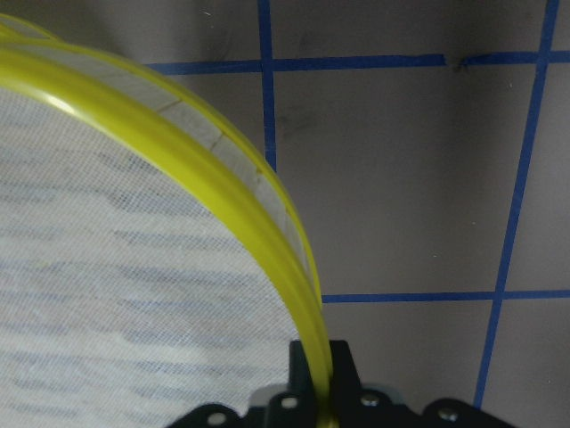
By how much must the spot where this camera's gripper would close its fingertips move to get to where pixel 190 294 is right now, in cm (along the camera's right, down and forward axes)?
(-5.0, -2.7, 0.1)

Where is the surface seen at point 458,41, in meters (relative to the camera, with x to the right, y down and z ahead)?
(0.142, -0.143, 0.347)

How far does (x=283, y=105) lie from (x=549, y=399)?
0.469 m

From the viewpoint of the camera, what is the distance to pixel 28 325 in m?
0.172

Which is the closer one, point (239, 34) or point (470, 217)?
point (239, 34)

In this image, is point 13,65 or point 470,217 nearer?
point 13,65

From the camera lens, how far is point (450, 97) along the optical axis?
1.195 feet

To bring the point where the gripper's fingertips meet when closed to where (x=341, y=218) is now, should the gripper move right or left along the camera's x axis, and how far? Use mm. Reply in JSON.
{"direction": "right", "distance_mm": 40}

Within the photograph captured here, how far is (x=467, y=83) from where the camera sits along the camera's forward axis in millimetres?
360

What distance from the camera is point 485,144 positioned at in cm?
38.0

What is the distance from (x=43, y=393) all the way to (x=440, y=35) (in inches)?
14.47

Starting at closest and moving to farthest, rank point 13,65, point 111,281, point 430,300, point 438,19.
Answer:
point 13,65
point 111,281
point 438,19
point 430,300

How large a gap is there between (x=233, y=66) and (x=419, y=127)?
0.175m

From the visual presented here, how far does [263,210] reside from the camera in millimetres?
106

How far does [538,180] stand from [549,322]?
170mm

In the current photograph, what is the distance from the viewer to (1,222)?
0.508 feet

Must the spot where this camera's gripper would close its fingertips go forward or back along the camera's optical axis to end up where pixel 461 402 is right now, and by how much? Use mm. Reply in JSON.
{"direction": "back", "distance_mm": 53}

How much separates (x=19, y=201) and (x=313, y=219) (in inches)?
11.36

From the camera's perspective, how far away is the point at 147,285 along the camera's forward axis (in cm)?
16.2

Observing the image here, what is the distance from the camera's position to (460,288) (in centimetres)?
43.7

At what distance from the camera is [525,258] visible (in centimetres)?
42.3

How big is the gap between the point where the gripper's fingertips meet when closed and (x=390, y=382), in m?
0.373

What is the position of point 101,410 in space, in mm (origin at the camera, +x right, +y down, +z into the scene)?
(-85, 90, 185)

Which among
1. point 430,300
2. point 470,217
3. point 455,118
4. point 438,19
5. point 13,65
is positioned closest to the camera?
point 13,65

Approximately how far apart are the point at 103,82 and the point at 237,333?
10.6 cm

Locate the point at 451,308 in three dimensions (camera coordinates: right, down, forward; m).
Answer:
(0.176, 0.106, 0.447)

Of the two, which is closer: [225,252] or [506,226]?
[225,252]
